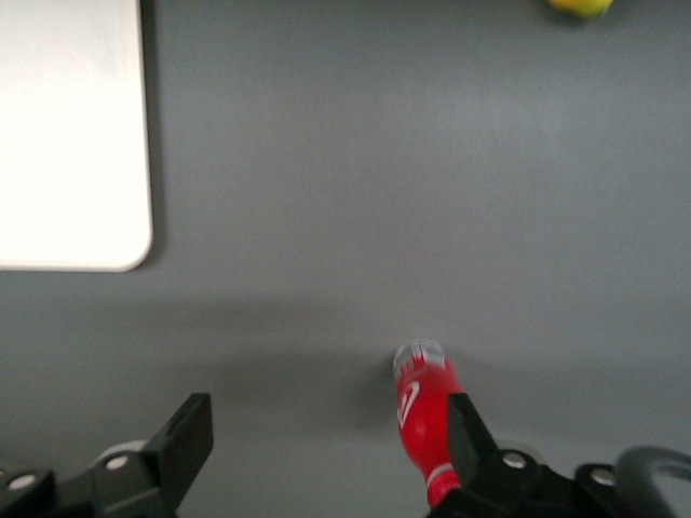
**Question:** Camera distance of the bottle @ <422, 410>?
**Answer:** 27.6 centimetres.

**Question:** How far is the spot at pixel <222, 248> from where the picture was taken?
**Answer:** 37.5 centimetres.

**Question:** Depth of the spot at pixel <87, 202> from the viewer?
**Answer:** 37.5 centimetres.

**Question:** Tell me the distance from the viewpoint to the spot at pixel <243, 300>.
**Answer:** 38.0 centimetres.

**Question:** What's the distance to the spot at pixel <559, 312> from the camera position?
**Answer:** 37.0 centimetres.

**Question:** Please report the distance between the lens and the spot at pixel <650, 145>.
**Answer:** 34.9 centimetres.

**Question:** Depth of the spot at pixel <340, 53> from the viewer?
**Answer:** 35.1 centimetres.

